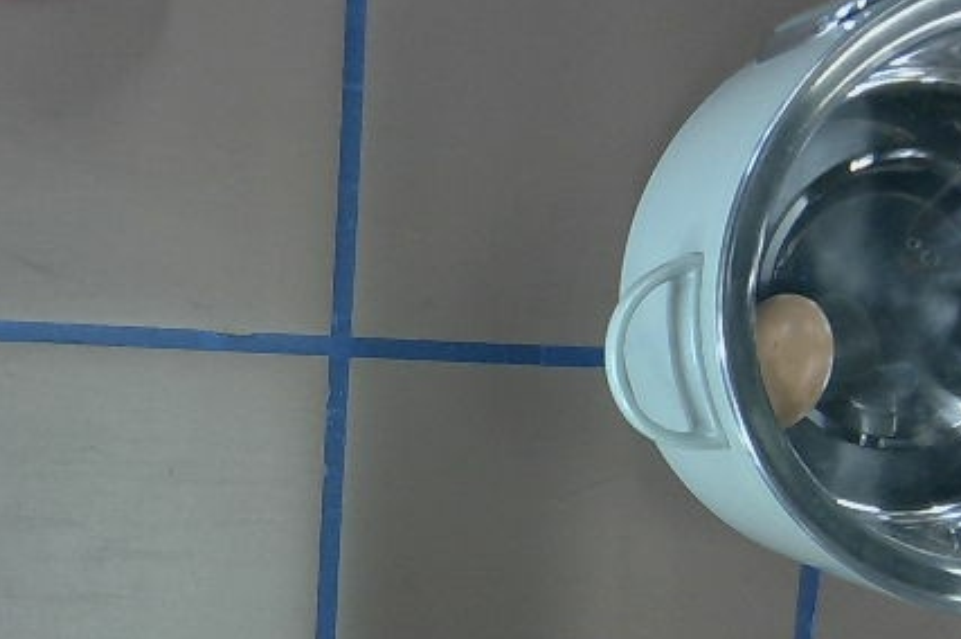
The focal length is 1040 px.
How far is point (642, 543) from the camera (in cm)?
51.7
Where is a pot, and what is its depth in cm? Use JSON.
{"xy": [869, 178], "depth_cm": 46.1}
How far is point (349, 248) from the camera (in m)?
0.497
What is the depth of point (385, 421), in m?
0.507
